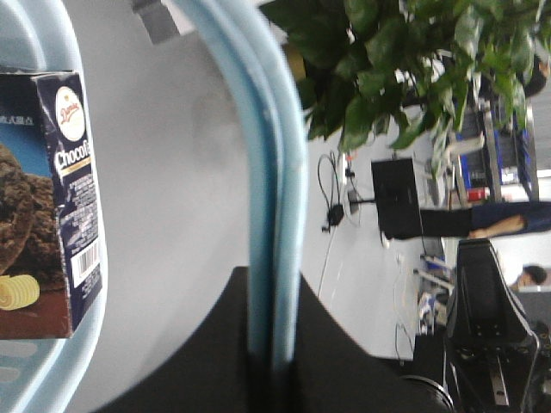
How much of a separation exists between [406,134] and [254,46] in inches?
57.57

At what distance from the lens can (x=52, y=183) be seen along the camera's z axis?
211mm

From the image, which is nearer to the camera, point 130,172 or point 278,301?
point 278,301

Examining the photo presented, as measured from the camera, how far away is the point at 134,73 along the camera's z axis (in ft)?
4.280

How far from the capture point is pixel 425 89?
62.19 inches

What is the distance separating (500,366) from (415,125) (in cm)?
123.8

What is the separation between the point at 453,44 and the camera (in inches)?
53.51

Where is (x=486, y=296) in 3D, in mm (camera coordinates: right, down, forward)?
(175, 84, 341)

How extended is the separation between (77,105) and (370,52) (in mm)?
1176

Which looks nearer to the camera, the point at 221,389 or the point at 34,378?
the point at 221,389

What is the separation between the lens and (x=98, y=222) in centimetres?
25.0

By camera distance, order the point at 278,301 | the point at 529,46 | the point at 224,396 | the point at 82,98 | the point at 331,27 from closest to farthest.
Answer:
the point at 224,396 < the point at 278,301 < the point at 82,98 < the point at 529,46 < the point at 331,27

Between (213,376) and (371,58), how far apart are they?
1.341 metres

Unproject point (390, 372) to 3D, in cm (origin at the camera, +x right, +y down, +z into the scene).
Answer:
(2.0, 2.9, 6.8)

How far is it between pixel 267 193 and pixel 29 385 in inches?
9.16

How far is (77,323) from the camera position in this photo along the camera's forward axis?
233mm

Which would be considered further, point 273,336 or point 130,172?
point 130,172

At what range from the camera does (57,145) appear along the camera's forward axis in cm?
21.4

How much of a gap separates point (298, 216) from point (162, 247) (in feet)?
4.361

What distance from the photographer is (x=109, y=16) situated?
123.8cm

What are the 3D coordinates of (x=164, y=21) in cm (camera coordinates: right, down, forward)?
(-31.1, -51.7, 131.1)

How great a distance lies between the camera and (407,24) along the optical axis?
4.359 feet

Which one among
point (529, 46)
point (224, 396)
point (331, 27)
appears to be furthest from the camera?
point (331, 27)
